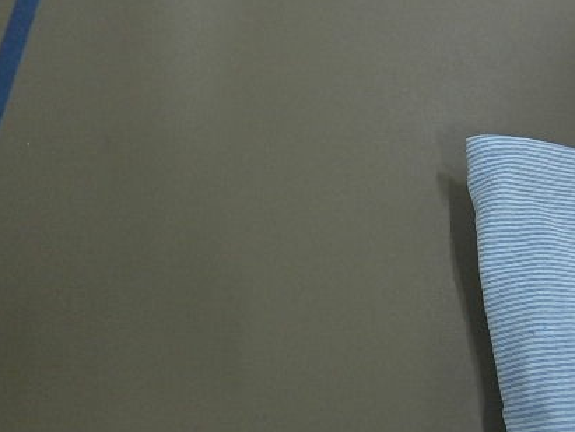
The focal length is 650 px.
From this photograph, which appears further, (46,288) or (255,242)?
(255,242)

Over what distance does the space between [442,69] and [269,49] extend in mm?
95

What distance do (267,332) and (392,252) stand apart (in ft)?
0.231

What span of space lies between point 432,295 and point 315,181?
7.7 cm

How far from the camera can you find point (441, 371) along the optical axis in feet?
0.931

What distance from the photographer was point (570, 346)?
298 mm

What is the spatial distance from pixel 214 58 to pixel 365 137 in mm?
84

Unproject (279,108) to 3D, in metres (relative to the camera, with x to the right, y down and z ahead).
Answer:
(-0.004, -0.053, 0.320)

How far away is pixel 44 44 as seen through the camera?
30.9 cm

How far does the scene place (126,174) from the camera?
0.292m

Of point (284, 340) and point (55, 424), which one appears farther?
point (284, 340)

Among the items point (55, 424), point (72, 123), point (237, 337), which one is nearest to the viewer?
point (55, 424)

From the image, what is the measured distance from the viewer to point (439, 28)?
0.359 m

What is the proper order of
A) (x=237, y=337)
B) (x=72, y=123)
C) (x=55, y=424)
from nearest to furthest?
1. (x=55, y=424)
2. (x=237, y=337)
3. (x=72, y=123)

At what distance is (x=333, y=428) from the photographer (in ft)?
0.872

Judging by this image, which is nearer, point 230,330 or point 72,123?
point 230,330

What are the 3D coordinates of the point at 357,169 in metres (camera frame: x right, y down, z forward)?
(0.034, -0.022, 0.315)

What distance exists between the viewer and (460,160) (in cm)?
33.0

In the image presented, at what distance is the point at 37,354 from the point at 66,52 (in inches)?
5.50

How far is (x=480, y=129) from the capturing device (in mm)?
339

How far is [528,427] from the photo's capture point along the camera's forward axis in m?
0.277

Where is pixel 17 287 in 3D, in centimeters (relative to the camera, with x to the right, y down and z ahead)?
(-10.7, 2.8, 26.5)

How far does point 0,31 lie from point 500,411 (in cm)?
28.4
